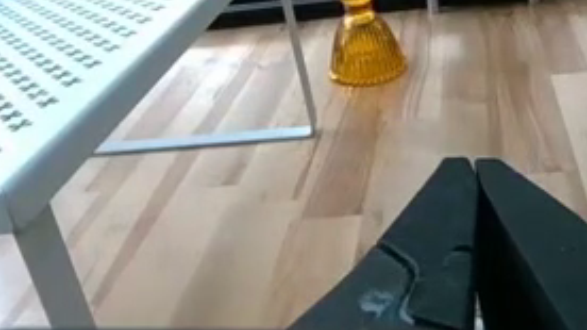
Measure the spot at 169,201 to the spot at 113,297, straight line. [cm] A rough figure will do. 10cm
distance from camera to the spot at 169,201 (cm)? A rough figure will do. 50cm
Seen from the camera, which is farther off, the spot at 35,196 or the spot at 122,56? the spot at 122,56
Which one is more distant from the lens: the spot at 113,297 or the spot at 124,28? the spot at 113,297
Which of the spot at 575,269 and the spot at 500,128 is at the greater distance from the camera? the spot at 500,128
